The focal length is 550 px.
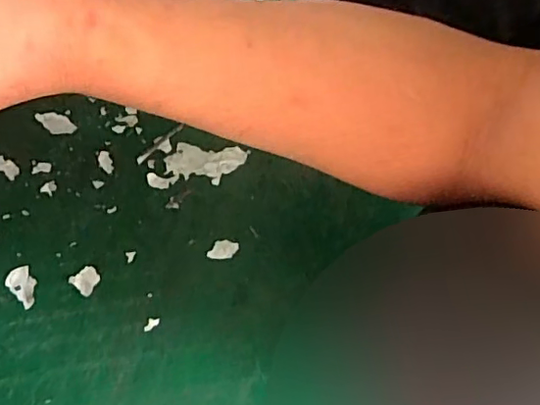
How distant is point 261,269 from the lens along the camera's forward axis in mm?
664

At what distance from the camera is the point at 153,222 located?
67.6 centimetres

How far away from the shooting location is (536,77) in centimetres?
27.7

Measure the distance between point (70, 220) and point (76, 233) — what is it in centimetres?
2.1

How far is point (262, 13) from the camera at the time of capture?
10.55 inches

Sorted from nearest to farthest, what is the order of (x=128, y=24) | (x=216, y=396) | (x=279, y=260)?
1. (x=128, y=24)
2. (x=216, y=396)
3. (x=279, y=260)

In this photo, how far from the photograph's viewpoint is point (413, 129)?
0.927 ft

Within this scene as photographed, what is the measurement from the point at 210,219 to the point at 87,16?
464mm

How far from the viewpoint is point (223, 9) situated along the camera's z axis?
0.862ft

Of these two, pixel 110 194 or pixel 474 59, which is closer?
pixel 474 59

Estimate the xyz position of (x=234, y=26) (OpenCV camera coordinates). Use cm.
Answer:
(-1.7, -8.2, 25.4)

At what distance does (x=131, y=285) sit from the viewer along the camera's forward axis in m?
0.645

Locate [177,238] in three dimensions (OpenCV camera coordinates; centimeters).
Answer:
(-11.2, 4.4, 67.0)

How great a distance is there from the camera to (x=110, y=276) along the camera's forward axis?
0.648 meters

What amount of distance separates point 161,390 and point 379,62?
1.493 ft

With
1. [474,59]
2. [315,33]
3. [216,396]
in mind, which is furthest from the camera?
[216,396]

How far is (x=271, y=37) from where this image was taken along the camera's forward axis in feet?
0.848

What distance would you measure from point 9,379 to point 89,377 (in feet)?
0.278

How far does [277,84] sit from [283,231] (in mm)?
431

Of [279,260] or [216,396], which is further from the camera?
[279,260]

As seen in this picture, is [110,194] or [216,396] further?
[110,194]

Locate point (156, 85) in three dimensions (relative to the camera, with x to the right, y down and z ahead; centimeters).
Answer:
(-5.1, -5.2, 24.5)

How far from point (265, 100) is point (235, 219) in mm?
430
